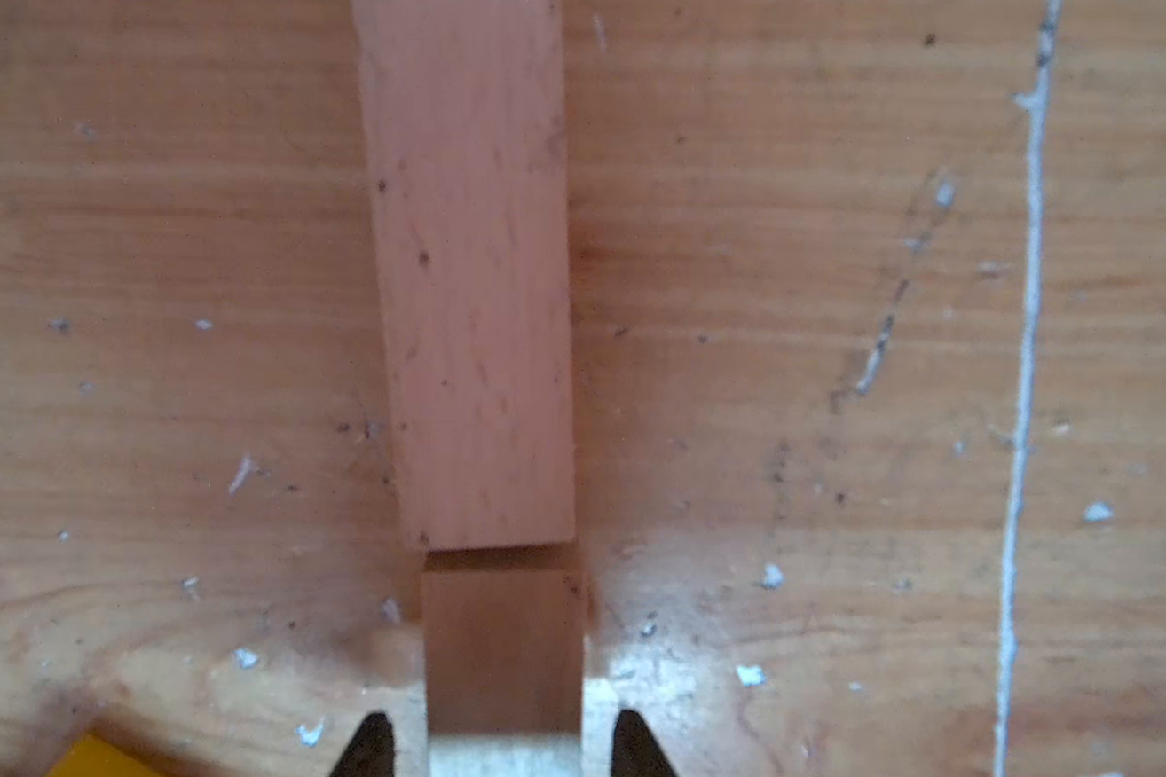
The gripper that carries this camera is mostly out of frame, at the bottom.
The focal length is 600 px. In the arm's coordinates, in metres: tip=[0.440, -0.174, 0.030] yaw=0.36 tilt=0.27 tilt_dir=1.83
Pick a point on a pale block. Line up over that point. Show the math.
Pale block: pixel (500, 655)
Spot straight below the gripper: (502, 742)
Offset right in the image: about 0.000 m
Offset up in the image: about 0.019 m
Image right, in the arm's axes = (cos(yaw), sin(yaw)) = (cos(0.36), sin(0.36)) = (0.936, 0.352)
Image up, in the arm's axes = (-sin(yaw), cos(yaw)) = (-0.352, 0.936)
Move = offset right * image right + offset up * image up = 0.000 * (0.936, 0.352) + 0.019 * (-0.352, 0.936) = (-0.007, 0.018) m
Target = tip + move = (0.440, -0.174) + (-0.007, 0.018) = (0.433, -0.156) m
Distance to move = sqrt((-0.007)^2 + 0.018^2) = 0.019 m
Lined up before moving (within 0.02 m)? 0.019 < 0.02, so yes
